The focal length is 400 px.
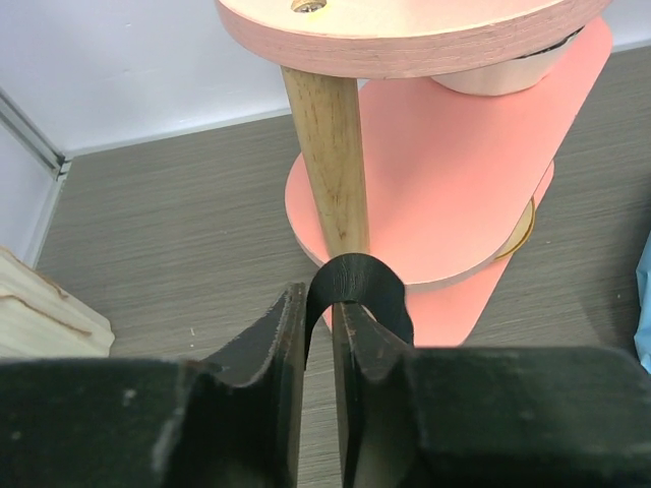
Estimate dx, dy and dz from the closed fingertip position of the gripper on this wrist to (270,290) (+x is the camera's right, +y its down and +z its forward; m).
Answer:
(-0.066, 0.036, 0.339)

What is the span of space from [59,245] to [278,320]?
0.61 meters

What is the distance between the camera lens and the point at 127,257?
1.802 feet

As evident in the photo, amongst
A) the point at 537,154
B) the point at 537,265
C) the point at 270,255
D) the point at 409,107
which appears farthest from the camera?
the point at 270,255

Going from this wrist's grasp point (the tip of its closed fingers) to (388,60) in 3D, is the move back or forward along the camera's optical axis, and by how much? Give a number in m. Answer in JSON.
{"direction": "back", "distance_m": 0.020}

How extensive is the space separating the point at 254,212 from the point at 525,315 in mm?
363

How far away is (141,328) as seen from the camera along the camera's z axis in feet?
1.59

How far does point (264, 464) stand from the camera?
65mm

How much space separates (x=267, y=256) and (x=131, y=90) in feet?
1.25

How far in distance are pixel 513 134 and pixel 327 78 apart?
22.3cm

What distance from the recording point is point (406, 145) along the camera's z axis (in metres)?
0.33

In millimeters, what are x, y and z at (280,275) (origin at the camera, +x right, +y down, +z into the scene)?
(-58, 36, 499)

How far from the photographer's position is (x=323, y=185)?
0.670 feet

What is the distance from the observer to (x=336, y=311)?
0.390ft

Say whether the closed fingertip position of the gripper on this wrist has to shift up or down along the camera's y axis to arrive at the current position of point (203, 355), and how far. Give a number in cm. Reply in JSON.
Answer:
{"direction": "down", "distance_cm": 10.6}

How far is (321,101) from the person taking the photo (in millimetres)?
160

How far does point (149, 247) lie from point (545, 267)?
508mm

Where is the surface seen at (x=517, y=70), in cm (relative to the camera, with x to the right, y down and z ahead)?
(15.0, -13.8, 31.2)

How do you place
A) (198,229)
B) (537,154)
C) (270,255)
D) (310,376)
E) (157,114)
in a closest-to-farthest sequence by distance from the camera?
1. (537,154)
2. (310,376)
3. (270,255)
4. (198,229)
5. (157,114)

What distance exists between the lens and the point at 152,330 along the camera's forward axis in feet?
1.57

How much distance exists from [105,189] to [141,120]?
0.14 metres

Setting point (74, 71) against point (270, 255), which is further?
point (74, 71)

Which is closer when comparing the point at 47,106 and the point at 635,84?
the point at 635,84

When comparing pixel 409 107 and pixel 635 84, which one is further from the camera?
pixel 635 84

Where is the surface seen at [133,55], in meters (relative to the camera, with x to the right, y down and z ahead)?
(-0.292, -0.289, 0.599)

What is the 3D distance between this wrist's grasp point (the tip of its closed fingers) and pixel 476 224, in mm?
167

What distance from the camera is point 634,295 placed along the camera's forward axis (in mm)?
424
